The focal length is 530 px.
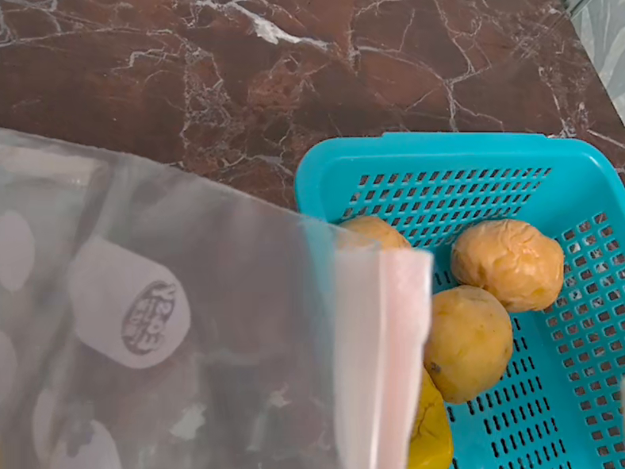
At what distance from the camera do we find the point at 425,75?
1.648 feet

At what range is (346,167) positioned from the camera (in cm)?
29.4

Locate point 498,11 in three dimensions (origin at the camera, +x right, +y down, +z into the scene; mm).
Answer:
(220, -244, 598)

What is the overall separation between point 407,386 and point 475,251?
31.1cm

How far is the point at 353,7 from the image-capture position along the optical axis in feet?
1.646

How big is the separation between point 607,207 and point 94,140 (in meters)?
0.355

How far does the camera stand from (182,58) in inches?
16.01

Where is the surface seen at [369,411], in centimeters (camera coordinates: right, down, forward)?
(0.9, 2.5, 8.1)

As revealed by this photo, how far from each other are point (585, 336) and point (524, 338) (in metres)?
0.047

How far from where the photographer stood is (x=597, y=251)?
0.382 meters

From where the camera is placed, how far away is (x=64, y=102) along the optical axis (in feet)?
1.181

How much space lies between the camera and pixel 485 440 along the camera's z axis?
0.363m

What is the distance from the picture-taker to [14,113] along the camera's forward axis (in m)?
0.346

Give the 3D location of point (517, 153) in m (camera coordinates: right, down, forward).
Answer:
(0.139, -0.051, 0.343)

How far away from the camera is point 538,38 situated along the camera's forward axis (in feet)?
1.986

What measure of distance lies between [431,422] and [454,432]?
71 millimetres

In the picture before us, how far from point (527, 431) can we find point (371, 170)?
22.6cm
